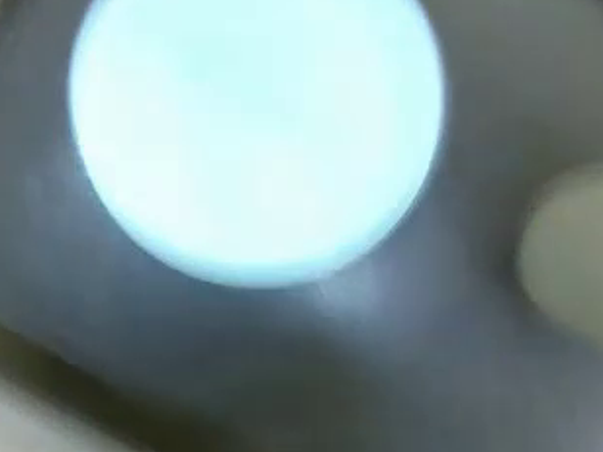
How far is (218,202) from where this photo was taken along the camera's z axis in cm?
21.3

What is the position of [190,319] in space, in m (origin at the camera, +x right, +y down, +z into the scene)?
(-0.042, 0.035, 0.265)

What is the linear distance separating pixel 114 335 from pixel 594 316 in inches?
6.83

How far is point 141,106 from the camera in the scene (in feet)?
0.689

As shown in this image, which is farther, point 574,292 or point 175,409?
point 175,409

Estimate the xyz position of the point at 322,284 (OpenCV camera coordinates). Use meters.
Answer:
(0.008, 0.022, 0.270)

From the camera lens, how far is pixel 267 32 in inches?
8.49

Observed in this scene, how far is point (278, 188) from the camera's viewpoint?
21.6 centimetres

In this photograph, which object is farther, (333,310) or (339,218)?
(333,310)

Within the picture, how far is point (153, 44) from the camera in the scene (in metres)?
0.210

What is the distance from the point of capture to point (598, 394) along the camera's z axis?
286 mm

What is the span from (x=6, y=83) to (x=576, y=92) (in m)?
0.230

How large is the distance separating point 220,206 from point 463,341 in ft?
0.399

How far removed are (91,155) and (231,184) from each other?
44 millimetres

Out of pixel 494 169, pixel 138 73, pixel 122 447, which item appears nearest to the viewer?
pixel 138 73

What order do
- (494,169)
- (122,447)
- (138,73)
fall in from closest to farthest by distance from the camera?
(138,73) < (122,447) < (494,169)

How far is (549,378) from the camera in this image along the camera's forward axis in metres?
0.283

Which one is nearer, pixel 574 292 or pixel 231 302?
pixel 574 292

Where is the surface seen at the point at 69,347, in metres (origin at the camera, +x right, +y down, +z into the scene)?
(-0.089, 0.046, 0.259)

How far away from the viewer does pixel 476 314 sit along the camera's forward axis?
278 mm

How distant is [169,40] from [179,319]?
10.7 centimetres

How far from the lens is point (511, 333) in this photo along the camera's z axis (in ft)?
0.918
